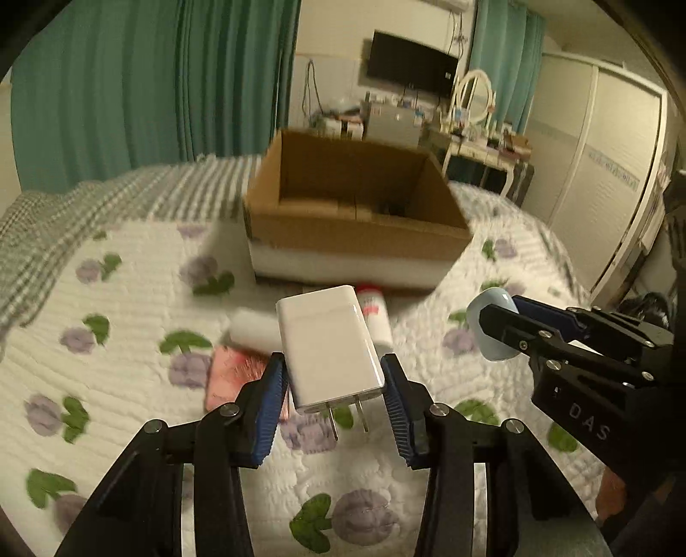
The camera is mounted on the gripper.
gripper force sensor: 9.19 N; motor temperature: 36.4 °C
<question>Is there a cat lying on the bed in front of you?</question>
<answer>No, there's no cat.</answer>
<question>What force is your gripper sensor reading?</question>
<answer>9.19 N</answer>
<question>For this image, determine the depth of the white plug-in charger at pixel (328,346).</question>
<answer>0.108 m.</answer>
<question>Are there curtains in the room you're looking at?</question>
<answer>Yes, there are teal curtains hanging in the background.</answer>
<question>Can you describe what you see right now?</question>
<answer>A white plug-in charger is held between black gripper jaws above a bed with a floral cover, with an open cardboard box, a few small items and another gripper nearby, and a bedroom in the background.</answer>
